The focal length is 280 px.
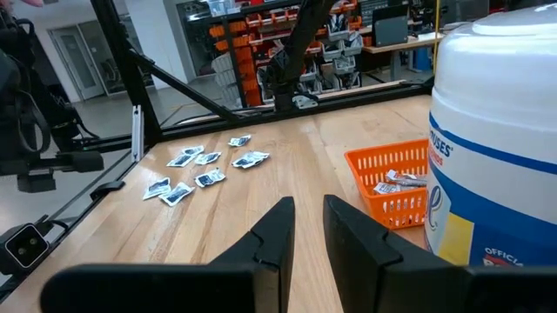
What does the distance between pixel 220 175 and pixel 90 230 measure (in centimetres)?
21.5

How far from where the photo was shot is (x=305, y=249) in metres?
0.312

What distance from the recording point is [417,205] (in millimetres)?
294

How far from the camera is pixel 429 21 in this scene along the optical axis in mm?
2664

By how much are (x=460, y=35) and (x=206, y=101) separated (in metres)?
0.664

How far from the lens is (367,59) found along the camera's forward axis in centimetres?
246.1

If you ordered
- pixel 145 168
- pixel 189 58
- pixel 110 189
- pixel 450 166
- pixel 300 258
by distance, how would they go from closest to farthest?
pixel 450 166
pixel 300 258
pixel 110 189
pixel 145 168
pixel 189 58

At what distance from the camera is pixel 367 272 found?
65mm

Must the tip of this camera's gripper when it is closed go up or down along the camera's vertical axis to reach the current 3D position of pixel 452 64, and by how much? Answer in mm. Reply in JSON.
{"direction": "up", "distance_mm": 57}

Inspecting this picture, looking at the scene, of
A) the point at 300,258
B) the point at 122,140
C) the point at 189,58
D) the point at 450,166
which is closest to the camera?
the point at 450,166

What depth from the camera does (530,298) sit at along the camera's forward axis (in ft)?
0.115

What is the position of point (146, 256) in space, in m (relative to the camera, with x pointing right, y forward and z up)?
(-0.164, 0.350, -0.123)

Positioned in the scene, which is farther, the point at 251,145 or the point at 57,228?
the point at 251,145

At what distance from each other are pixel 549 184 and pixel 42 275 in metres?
0.488

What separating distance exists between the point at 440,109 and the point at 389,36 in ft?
8.008

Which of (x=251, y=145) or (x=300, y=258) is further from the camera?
(x=251, y=145)

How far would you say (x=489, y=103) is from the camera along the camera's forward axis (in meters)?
0.103

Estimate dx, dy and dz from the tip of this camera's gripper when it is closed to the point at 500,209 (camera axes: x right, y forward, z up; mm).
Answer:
(78, 2, -2)

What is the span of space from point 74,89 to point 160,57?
58.87 inches

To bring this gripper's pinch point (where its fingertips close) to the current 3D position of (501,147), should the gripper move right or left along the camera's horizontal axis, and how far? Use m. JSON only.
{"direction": "right", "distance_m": 0.072}

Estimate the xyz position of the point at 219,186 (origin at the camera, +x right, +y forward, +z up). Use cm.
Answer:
(-9.9, 47.8, -4.8)

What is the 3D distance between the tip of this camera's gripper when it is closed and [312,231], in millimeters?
240

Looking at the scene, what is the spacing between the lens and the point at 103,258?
36.0 cm

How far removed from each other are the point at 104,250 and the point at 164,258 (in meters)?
0.101

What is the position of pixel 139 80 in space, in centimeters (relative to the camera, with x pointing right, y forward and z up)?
(-34.4, 69.5, 19.3)

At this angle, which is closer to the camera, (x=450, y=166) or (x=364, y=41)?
(x=450, y=166)

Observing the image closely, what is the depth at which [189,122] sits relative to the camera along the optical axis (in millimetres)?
802
